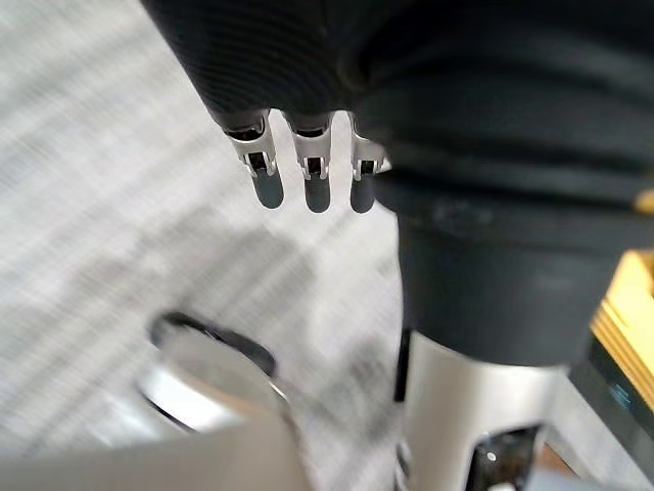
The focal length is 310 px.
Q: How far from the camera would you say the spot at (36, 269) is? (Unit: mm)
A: 385 millimetres
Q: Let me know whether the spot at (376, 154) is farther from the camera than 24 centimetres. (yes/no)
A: No
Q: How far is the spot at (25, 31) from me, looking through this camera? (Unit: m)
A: 0.42 metres
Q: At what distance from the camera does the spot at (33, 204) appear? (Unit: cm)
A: 39 centimetres
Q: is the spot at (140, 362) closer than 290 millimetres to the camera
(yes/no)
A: No
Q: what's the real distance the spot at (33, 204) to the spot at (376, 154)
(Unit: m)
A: 0.49 metres
